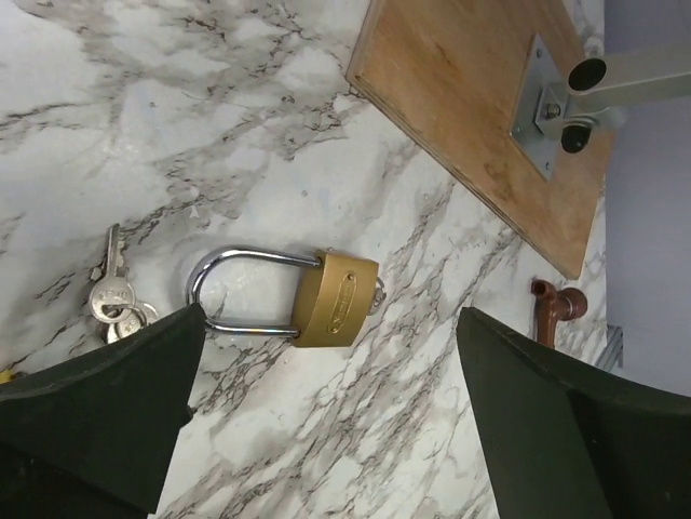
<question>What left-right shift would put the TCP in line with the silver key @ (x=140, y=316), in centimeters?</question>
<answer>My estimate is 8.4 centimeters left.</answer>
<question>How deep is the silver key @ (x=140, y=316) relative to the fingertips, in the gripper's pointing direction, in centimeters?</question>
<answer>Close to 1.9 centimeters.</answer>
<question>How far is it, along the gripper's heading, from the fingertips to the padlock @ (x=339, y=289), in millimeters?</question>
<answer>Something like 64 millimeters.</answer>
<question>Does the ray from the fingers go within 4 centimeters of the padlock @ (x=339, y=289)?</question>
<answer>No.</answer>
